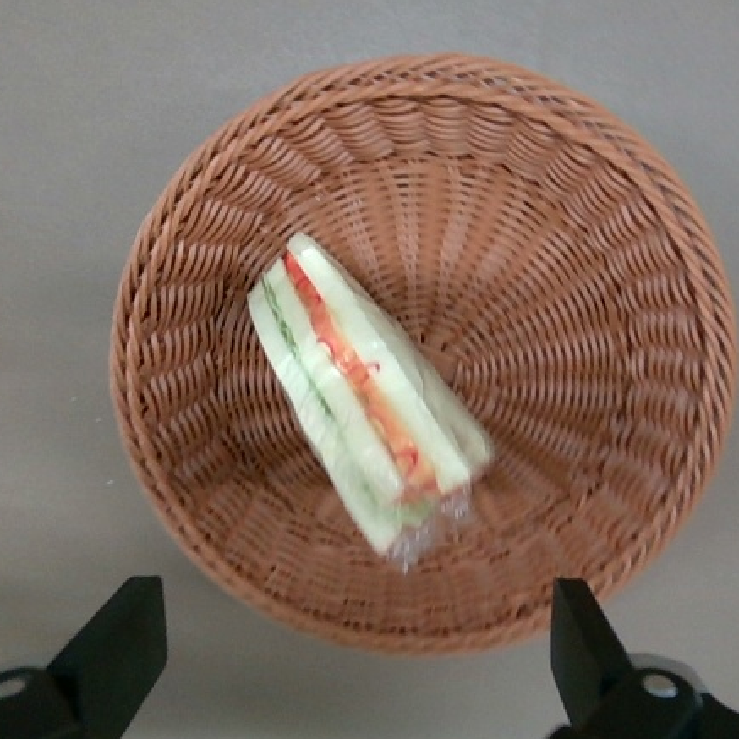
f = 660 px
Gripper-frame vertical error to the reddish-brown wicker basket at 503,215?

4.1in up

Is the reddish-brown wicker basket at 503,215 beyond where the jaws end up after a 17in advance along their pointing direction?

no

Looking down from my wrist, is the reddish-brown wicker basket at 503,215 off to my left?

no

